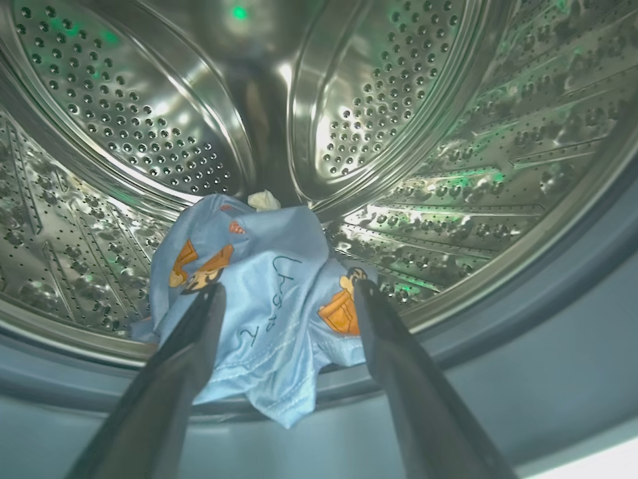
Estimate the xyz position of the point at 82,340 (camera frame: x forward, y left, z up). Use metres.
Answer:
(0.169, 0.129, -0.056)

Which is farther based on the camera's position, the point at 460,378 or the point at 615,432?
the point at 460,378

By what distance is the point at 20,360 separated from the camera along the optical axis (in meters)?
0.14

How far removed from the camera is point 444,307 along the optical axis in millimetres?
185

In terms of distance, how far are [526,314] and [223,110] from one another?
1.057ft

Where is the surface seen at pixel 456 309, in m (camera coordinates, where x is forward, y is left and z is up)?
(0.180, -0.074, -0.038)

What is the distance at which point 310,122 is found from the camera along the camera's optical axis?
361 mm

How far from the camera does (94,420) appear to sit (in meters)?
0.15

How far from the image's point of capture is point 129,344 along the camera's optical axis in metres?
0.18

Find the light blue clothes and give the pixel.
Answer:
(265, 279)

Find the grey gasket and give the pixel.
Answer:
[605,279]

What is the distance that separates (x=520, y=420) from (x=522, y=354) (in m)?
0.03

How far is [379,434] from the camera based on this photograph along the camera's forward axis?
0.552 feet

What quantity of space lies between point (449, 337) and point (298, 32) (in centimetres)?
29.7

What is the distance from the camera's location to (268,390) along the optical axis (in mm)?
159

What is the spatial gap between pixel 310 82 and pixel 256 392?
0.30m

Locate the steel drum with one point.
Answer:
[139,100]

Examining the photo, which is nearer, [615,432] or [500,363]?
[615,432]

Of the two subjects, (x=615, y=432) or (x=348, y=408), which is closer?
(x=615, y=432)

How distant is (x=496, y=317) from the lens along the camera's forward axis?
0.16 meters
